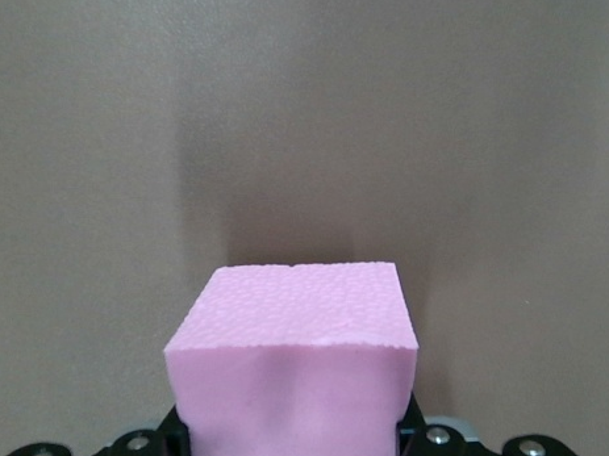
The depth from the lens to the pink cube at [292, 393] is 12.4 cm.
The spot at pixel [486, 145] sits 17.7 cm from the camera.
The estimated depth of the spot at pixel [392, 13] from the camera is 16.8 cm.
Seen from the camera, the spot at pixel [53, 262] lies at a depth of 18.6 cm.
